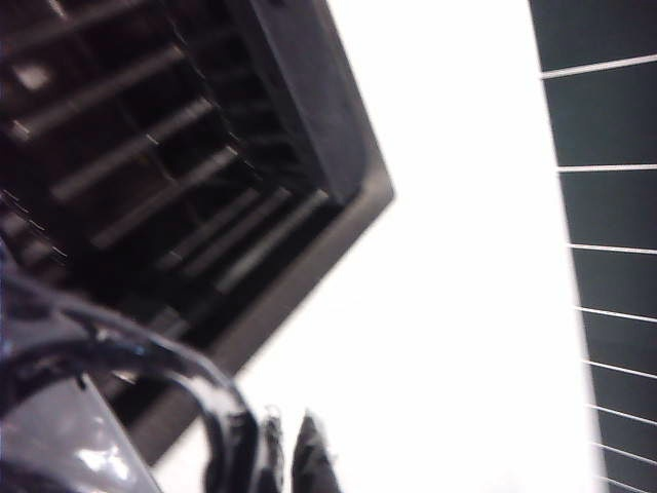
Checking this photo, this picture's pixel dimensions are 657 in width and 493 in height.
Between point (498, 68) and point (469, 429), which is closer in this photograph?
point (498, 68)

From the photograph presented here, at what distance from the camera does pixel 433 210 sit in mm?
351

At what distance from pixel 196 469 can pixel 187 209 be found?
139 mm

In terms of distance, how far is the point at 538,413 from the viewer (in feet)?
1.777

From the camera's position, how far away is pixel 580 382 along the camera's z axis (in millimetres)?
499

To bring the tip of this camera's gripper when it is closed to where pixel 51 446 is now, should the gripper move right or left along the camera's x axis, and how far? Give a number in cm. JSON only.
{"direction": "left", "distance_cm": 5.0}

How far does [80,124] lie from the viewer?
0.764 feet

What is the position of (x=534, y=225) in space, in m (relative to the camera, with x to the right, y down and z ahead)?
(0.169, -0.017, 0.396)

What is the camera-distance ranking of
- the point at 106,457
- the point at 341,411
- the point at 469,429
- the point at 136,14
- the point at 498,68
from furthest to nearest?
the point at 469,429 > the point at 498,68 > the point at 341,411 > the point at 136,14 > the point at 106,457

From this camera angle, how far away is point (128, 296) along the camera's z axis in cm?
24.0

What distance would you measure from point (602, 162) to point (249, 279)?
0.272m

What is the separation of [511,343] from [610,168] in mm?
211

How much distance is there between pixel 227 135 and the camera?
0.286 m

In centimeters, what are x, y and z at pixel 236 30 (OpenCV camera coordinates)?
(-4.7, -10.4, 22.7)

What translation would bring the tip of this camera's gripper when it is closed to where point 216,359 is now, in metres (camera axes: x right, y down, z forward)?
(-0.045, 0.016, 0.119)

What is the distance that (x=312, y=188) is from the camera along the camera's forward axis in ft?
0.875

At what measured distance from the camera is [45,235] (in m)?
0.222

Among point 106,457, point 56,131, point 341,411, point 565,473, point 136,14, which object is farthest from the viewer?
point 565,473

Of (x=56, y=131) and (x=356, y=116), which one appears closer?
(x=56, y=131)

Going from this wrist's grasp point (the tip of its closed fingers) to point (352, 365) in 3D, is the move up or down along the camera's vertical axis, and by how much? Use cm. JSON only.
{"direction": "down", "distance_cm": 3.9}

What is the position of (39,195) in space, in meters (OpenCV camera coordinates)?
(-0.138, -0.023, 0.219)

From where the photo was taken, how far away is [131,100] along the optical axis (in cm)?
25.1

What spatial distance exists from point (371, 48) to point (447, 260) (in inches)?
6.76

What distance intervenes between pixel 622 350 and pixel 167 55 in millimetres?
456

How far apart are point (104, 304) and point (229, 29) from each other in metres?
0.152

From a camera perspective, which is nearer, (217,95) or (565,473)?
(217,95)

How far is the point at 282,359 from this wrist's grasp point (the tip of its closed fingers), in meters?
0.161
